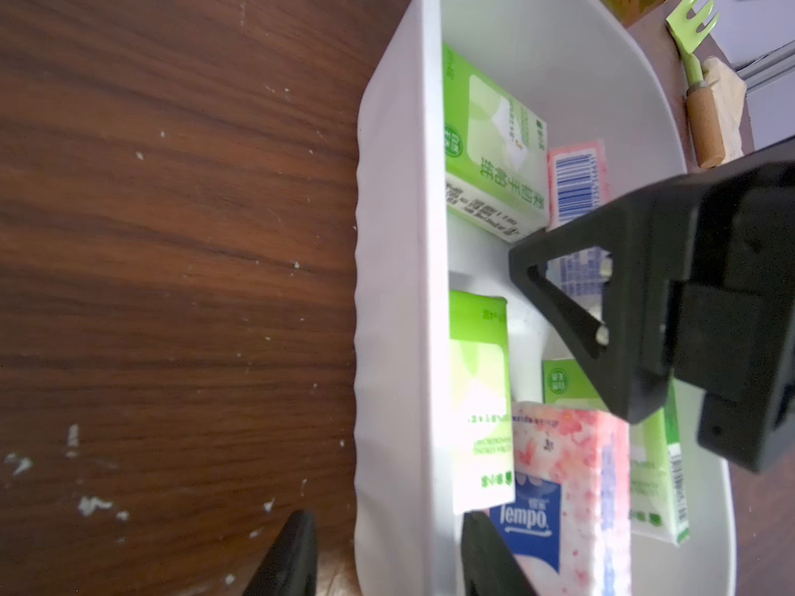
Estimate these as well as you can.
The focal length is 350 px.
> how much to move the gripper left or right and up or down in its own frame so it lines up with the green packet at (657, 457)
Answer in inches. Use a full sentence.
The sideways and vertical offset from the gripper's axis to the green packet at (657, 457) is 4.2in right and 1.0in down.
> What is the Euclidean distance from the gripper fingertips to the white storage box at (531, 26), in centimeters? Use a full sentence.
The straight-line distance between the gripper tips and the white storage box at (531, 26) is 18.6cm.
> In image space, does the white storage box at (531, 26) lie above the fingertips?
Yes.
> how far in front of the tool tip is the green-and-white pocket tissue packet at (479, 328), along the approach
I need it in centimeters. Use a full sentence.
Along the gripper's pointing direction, the green-and-white pocket tissue packet at (479, 328) lies ahead of the fingertips by 5.2cm.
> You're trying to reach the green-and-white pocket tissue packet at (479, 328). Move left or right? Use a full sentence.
The side of the gripper that the green-and-white pocket tissue packet at (479, 328) is on is the right.
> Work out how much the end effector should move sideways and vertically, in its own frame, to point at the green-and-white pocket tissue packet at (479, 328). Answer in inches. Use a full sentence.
The sideways and vertical offset from the gripper's axis to the green-and-white pocket tissue packet at (479, 328) is 1.2in right and 1.0in up.
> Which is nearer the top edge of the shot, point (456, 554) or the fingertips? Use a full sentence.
The fingertips are nearer the top of the shot than point (456, 554).
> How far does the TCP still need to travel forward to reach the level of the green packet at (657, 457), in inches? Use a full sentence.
In the gripper's forward direction, the gap from the tips to the green packet at (657, 457) measures 1.7in.
